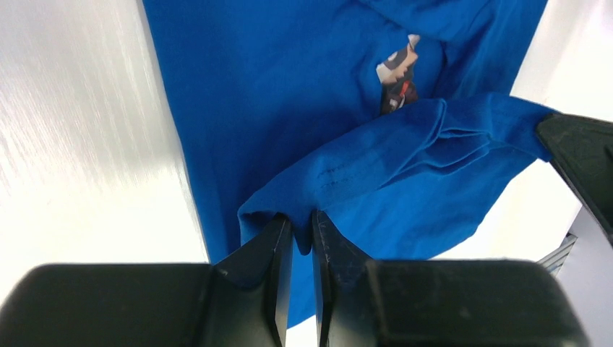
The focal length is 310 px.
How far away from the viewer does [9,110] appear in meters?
0.12

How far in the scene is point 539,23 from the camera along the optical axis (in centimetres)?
24.2

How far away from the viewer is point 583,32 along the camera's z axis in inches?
10.98

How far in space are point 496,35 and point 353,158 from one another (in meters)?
0.15

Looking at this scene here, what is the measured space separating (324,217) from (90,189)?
0.354ft

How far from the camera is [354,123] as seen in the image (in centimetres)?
19.1

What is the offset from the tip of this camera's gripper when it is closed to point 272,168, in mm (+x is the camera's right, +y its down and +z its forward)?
(-16, -22, 28)

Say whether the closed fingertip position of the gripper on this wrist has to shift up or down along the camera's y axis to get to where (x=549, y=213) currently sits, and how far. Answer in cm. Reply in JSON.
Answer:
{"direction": "down", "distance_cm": 4.1}

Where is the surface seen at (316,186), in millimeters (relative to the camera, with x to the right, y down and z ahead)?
(5, 6, 145)

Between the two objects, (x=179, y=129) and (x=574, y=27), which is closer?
(x=179, y=129)

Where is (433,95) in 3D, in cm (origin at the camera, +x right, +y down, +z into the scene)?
(8.9, -5.5, 21.7)

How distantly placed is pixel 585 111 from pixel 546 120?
245mm

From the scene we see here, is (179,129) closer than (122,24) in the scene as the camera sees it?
No

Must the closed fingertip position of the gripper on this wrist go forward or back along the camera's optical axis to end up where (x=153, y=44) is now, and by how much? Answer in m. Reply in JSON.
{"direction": "back", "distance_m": 0.022}

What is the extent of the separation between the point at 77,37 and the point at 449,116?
0.18 metres

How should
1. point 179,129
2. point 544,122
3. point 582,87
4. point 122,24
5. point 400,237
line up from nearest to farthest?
point 122,24, point 179,129, point 544,122, point 400,237, point 582,87

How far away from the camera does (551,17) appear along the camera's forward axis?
9.73 inches

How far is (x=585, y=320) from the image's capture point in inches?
25.41

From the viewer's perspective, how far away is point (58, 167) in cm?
13.1

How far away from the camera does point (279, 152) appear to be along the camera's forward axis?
175 mm

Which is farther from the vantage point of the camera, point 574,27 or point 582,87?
point 582,87

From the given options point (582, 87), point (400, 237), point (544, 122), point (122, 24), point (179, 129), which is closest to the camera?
point (122, 24)

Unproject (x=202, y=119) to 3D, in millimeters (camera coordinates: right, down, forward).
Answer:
(-49, -26, 147)

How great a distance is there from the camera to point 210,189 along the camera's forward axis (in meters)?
0.17

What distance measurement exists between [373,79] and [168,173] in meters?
0.13

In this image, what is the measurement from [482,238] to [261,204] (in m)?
0.35

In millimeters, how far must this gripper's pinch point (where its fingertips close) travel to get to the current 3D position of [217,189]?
48
